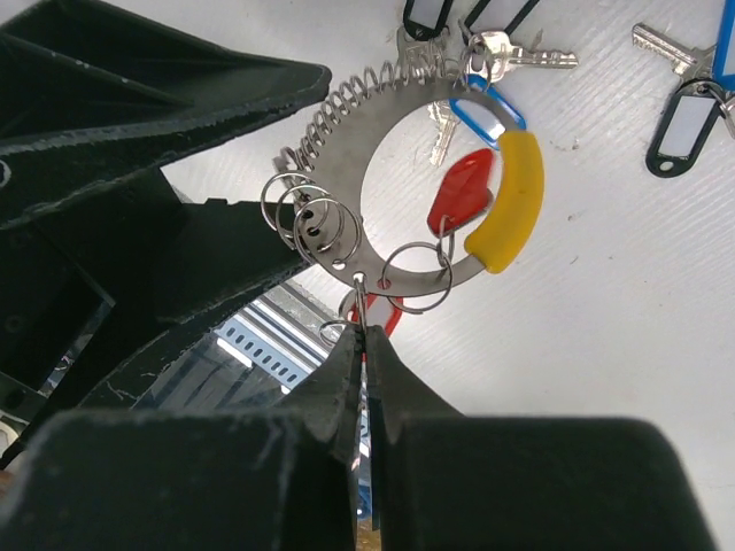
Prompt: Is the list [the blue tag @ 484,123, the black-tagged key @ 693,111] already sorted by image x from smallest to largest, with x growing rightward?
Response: yes

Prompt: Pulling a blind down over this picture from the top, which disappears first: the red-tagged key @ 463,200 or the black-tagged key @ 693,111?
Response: the black-tagged key

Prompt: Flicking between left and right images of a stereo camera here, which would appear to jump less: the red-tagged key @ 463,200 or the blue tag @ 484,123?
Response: the blue tag

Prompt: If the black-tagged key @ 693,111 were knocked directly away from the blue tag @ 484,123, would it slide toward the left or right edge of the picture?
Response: right

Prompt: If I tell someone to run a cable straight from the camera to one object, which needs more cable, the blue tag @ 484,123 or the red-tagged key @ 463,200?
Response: the blue tag

